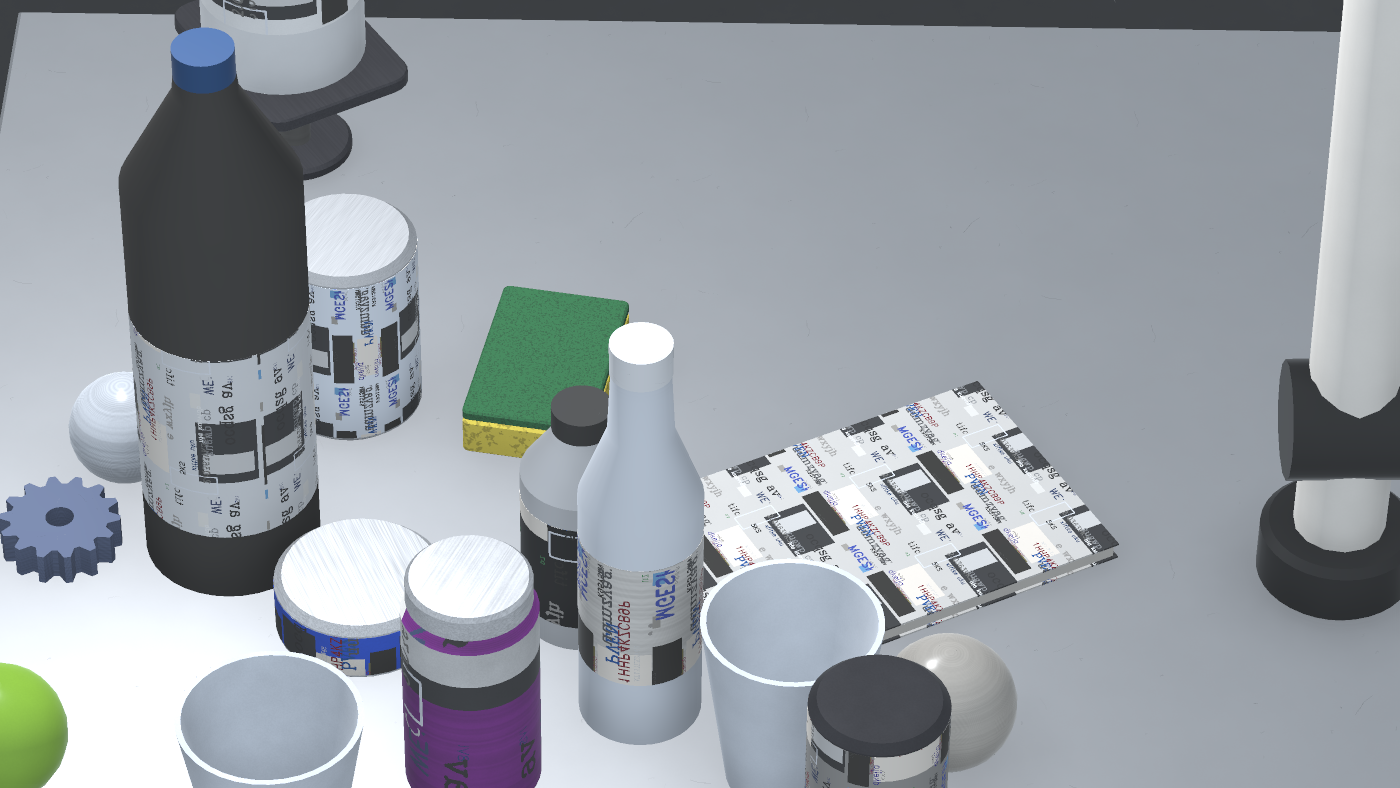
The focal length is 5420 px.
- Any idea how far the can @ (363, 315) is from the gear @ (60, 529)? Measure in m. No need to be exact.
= 0.2
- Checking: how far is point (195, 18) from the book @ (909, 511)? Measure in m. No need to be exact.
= 0.5
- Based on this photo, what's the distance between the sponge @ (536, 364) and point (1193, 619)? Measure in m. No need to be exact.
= 0.4
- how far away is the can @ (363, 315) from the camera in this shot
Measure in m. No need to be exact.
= 2.7
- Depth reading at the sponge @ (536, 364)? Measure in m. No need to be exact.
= 2.8
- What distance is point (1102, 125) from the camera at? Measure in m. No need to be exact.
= 3.0
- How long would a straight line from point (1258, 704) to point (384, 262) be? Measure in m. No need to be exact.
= 0.5
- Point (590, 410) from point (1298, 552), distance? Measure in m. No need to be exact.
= 0.4
